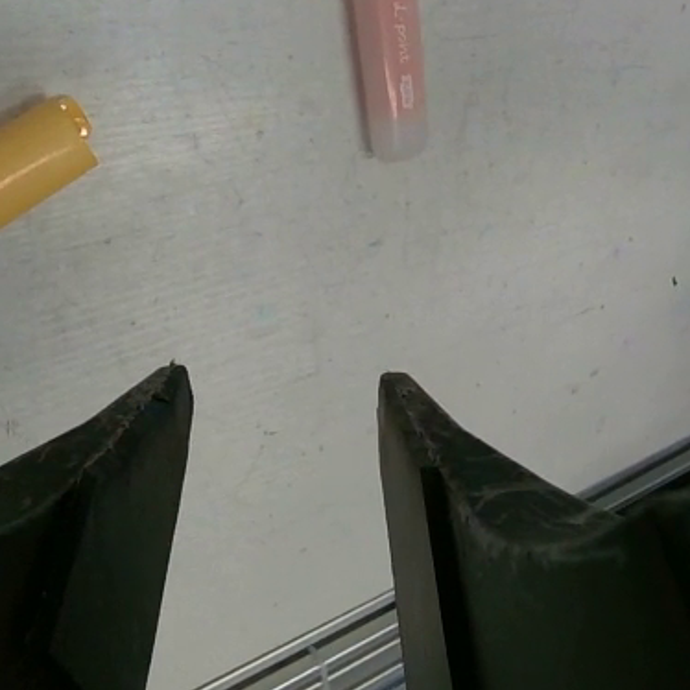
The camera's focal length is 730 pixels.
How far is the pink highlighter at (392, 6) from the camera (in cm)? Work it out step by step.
Actual size ~ 2.2 cm
Edge pixels: (353, 10), (418, 5)
Apparent size = sqrt((418 - 353)**2 + (10 - 5)**2) = 65 px
Depth = focal length * actual size / apparent size = 730 * 2.2 / 65 = 24.7 cm
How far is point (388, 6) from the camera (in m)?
0.244
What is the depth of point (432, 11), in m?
0.269
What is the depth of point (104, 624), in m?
0.094
